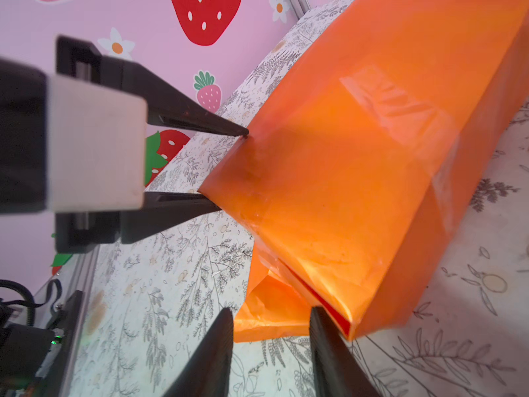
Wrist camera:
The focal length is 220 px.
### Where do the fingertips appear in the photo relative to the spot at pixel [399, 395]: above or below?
above

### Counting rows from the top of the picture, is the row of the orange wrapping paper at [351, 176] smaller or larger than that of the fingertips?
smaller

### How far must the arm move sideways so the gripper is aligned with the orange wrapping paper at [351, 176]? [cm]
right: 3.4 centimeters

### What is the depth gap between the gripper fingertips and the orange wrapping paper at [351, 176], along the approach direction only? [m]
approximately 0.027 meters

